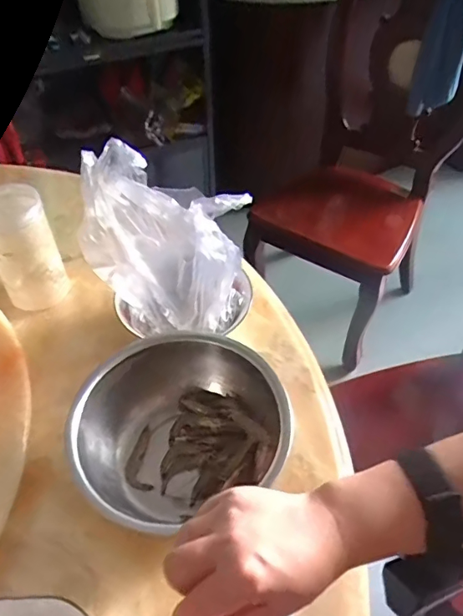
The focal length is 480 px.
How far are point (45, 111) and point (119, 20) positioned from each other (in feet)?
1.18

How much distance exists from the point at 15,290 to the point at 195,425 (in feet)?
1.03

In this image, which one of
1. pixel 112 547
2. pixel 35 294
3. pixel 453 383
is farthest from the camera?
pixel 453 383

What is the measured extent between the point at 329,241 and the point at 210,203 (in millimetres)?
1662

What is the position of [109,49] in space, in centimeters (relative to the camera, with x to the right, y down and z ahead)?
(-40.0, -84.5, 157.0)

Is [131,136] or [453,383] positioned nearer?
[453,383]

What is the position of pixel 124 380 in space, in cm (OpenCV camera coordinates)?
(-11.4, 7.7, 51.3)

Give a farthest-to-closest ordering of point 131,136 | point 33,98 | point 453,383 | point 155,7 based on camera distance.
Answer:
point 131,136, point 33,98, point 155,7, point 453,383

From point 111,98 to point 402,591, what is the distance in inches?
70.33

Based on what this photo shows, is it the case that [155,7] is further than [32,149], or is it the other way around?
[32,149]

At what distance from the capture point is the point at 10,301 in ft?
2.19

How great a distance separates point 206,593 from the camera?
0.29m

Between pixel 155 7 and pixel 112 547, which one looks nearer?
pixel 112 547

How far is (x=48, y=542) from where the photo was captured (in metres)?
0.46

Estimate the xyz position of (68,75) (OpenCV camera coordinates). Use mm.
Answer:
(-495, -706, 1456)

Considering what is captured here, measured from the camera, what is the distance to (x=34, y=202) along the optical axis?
1.981ft

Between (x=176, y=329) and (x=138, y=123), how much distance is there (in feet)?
4.84

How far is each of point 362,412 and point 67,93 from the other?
1.28 m

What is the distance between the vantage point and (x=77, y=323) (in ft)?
2.16

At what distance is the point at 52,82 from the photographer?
146.8 centimetres

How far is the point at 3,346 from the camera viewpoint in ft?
1.91

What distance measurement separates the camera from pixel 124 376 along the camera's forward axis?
1.683 feet

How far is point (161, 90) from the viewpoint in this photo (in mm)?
1620
